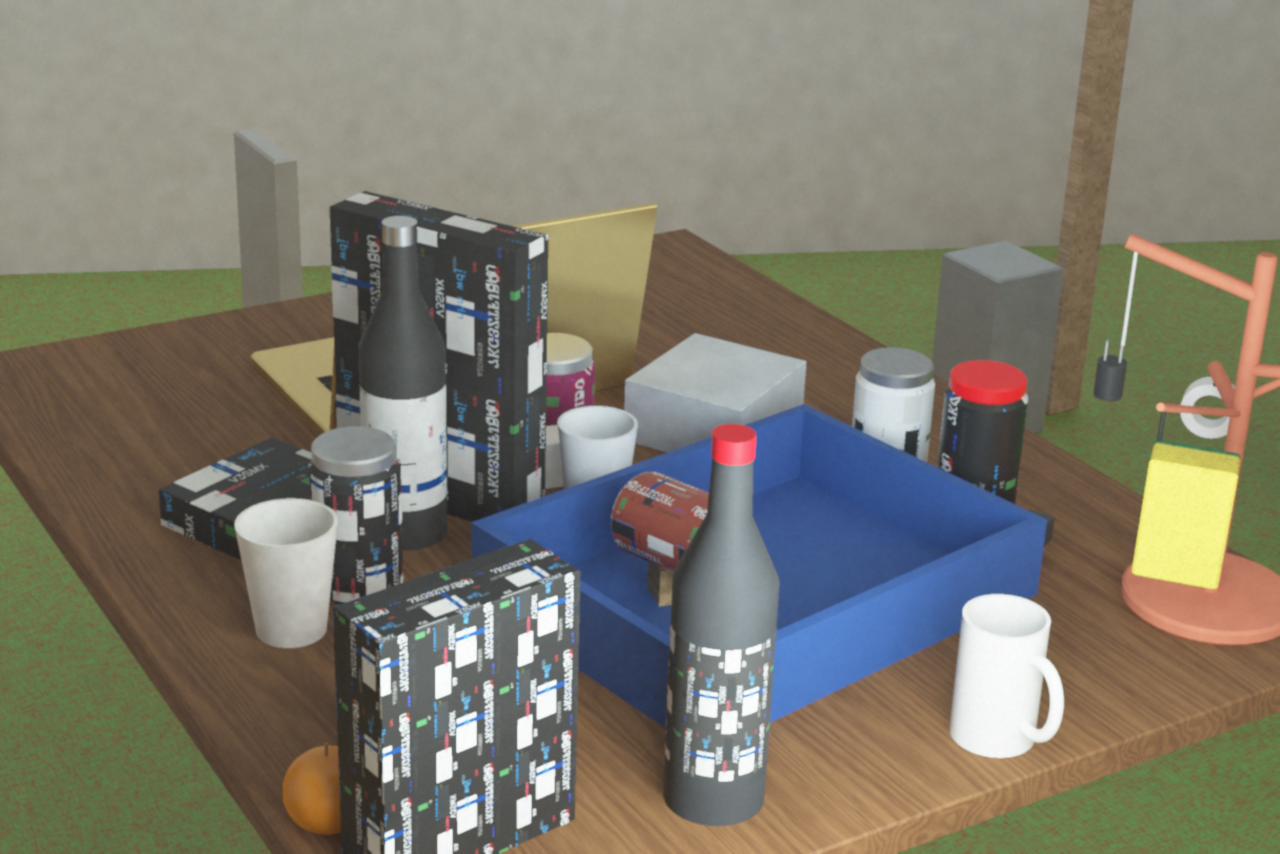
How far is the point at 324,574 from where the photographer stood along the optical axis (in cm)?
170.5

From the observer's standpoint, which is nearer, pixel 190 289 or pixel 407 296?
pixel 407 296

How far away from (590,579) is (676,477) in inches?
5.48

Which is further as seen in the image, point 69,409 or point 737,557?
point 69,409

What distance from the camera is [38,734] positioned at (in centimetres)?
282.3

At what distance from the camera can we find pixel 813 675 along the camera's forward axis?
1.661 meters

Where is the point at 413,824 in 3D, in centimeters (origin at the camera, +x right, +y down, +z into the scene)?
(-15.4, 27.1, 141.6)

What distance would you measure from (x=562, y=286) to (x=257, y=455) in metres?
0.356

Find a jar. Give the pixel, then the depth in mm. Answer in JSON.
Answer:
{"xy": [895, 399], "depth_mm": 1963}

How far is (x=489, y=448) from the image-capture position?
1886 millimetres

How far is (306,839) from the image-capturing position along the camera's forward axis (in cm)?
149.1

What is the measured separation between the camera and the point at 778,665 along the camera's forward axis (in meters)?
1.626

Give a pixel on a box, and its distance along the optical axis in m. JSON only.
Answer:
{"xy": [479, 334], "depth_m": 1.844}

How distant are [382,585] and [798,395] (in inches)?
21.37

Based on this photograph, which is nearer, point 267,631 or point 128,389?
point 267,631

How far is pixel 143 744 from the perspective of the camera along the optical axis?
281.0cm

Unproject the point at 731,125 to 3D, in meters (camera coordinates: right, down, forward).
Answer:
(0.196, -0.644, 4.439)

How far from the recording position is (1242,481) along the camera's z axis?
3635mm

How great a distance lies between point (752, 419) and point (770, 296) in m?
0.451
